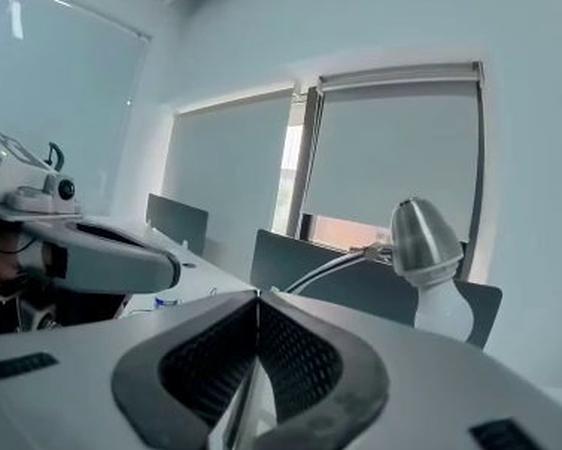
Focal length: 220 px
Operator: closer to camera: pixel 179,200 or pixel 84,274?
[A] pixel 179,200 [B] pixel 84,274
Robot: B
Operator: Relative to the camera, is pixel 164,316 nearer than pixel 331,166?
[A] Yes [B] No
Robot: A
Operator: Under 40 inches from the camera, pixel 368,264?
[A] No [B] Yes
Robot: B
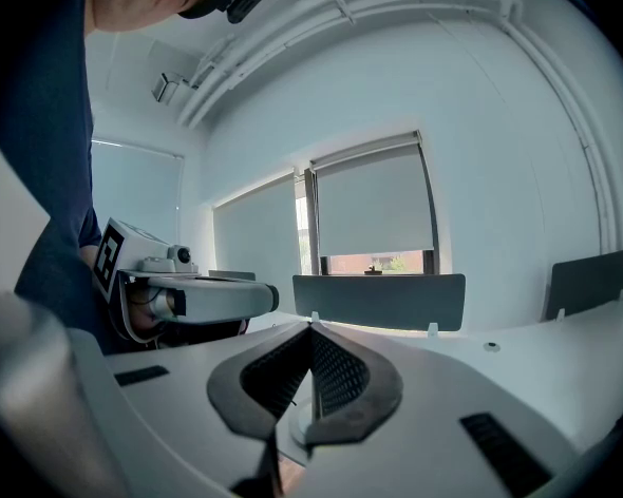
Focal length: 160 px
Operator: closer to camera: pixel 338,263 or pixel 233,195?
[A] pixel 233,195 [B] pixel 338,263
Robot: B
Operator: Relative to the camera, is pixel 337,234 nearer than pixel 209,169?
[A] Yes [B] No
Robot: A
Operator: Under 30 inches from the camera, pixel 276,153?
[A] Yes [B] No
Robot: B
